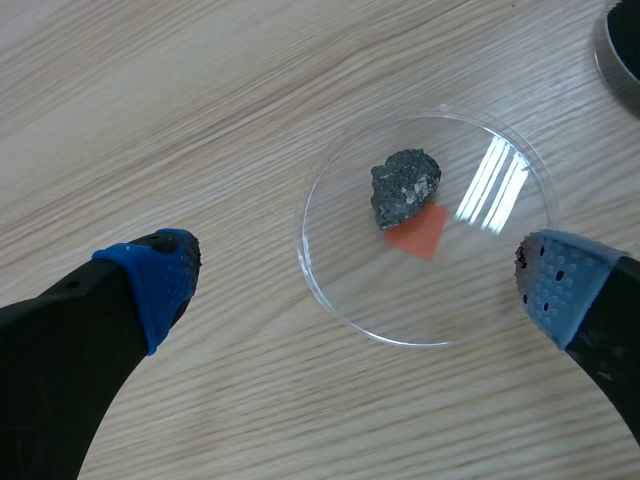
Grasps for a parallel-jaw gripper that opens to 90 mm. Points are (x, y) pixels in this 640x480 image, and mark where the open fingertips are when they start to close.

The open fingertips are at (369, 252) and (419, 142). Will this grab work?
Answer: Yes

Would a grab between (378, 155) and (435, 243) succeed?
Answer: Yes

